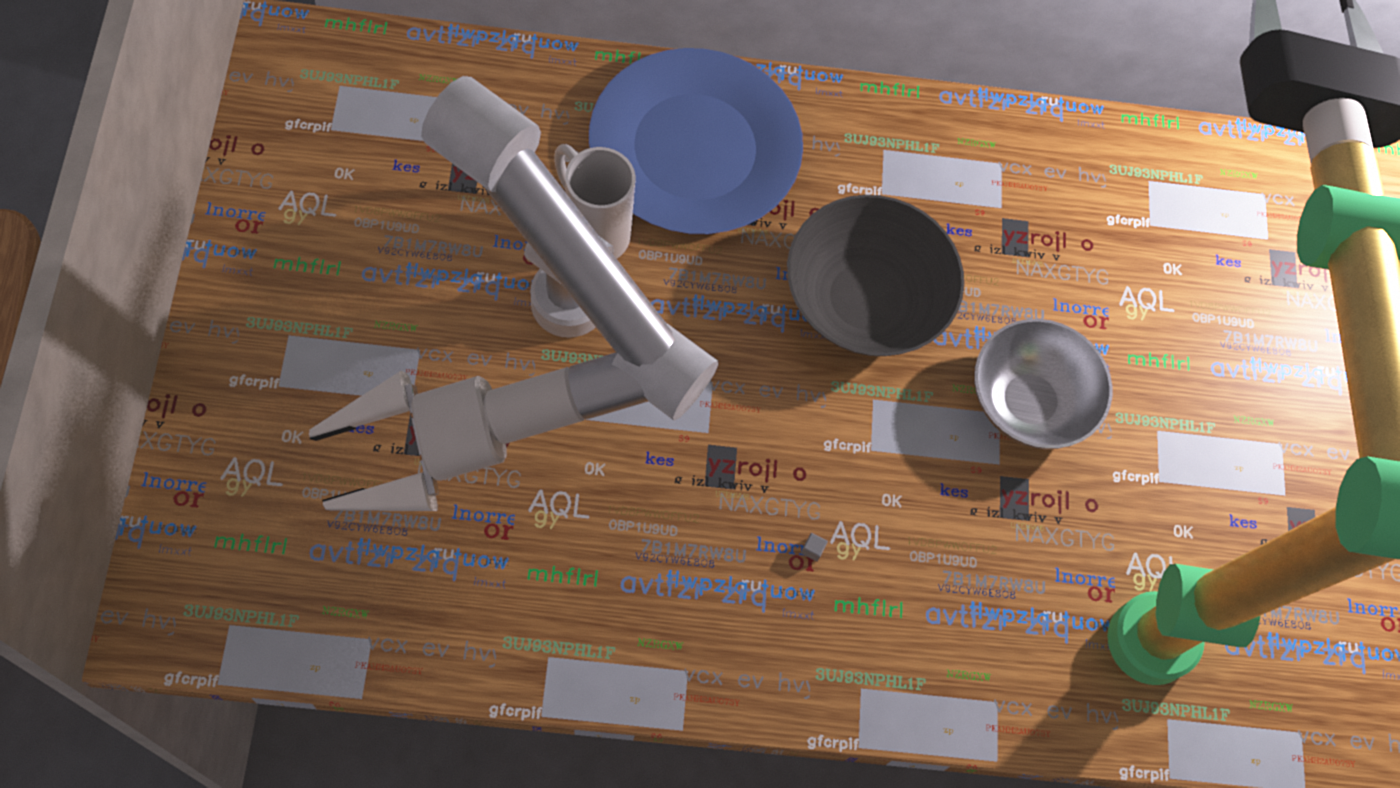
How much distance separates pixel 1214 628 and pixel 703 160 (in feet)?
2.24

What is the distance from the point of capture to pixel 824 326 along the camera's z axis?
1500mm

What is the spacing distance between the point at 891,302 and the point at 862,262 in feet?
0.17

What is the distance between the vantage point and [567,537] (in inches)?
55.73

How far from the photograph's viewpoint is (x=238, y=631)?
4.452 ft

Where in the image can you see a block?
[814, 547]

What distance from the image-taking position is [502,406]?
116.1 cm

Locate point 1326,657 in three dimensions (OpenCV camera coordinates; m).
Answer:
(0.591, 0.249, 1.435)

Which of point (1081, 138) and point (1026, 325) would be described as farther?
point (1081, 138)

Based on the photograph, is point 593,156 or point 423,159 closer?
point 593,156

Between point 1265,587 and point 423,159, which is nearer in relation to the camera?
point 1265,587

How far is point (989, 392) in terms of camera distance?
4.910 feet

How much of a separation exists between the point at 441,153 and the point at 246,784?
1234mm

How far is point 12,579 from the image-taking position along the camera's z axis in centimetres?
115.0

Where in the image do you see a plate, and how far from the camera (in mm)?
(700, 138), 1585 mm

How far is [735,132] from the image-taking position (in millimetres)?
1591

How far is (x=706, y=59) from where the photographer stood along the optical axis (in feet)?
5.27

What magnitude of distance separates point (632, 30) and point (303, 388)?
0.80 meters

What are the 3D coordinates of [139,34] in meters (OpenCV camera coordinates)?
(-0.478, -0.307, 1.298)
